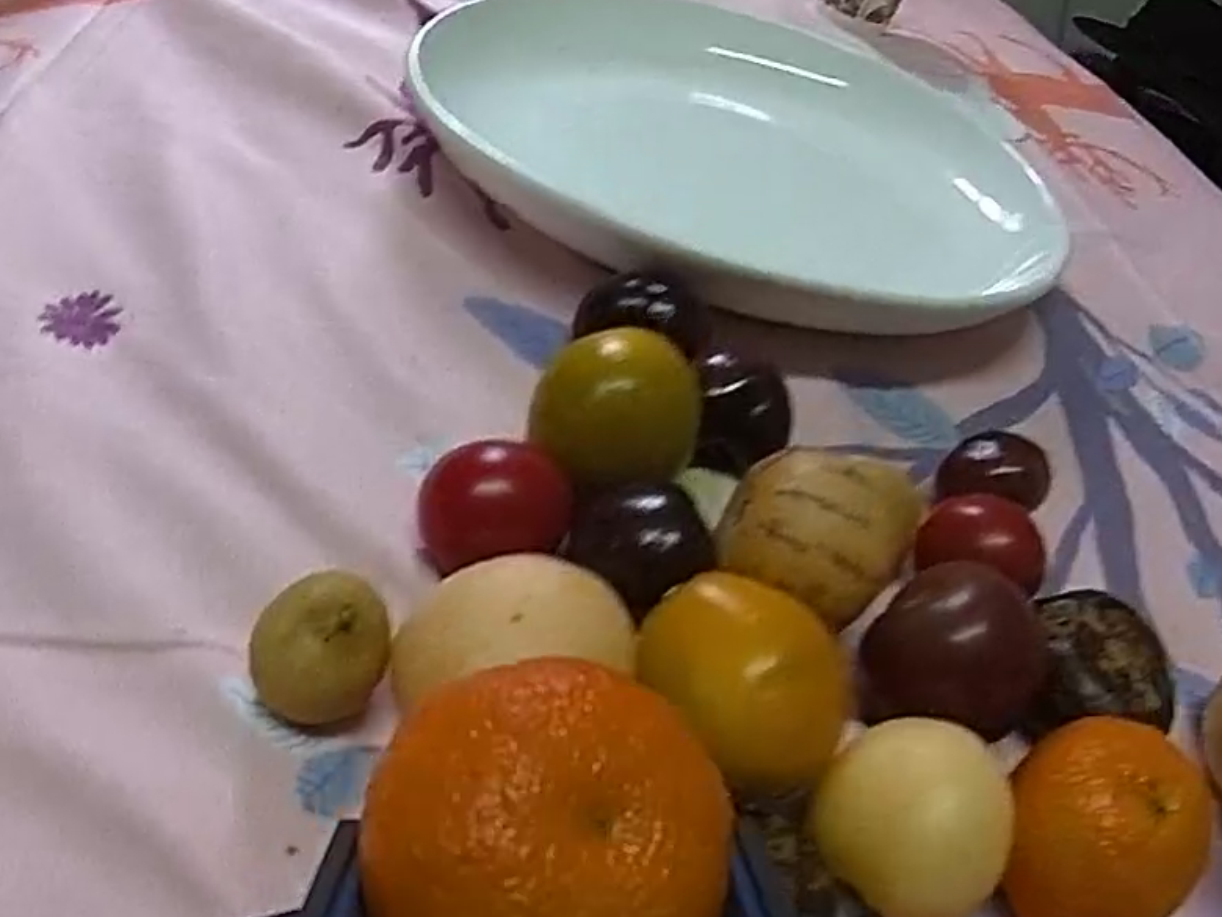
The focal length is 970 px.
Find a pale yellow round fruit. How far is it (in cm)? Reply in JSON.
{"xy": [503, 610], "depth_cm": 16.5}
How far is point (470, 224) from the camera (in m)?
0.295
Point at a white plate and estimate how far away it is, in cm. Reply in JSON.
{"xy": [817, 185], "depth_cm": 34.2}
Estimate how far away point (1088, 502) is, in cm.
26.0
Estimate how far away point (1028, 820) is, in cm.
15.7
